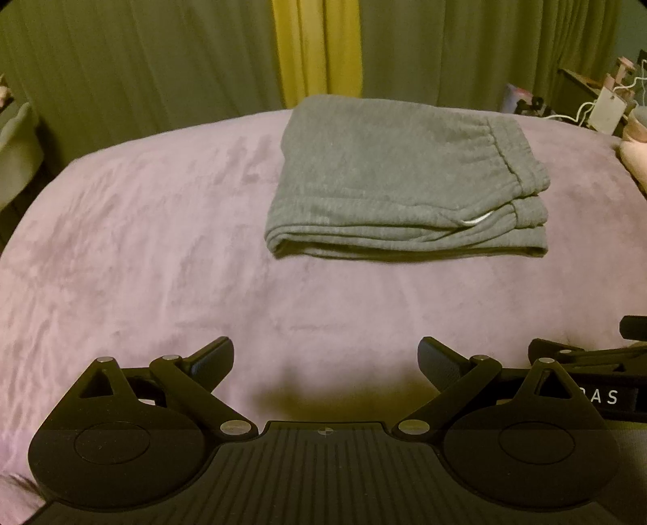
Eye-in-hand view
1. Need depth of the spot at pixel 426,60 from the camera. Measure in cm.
roughly 100.9 cm
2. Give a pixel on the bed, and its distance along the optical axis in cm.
141,242, 38.8 cm
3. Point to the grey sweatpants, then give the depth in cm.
404,177, 34.3 cm
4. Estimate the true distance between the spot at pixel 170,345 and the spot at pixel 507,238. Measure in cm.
roughly 41.3 cm
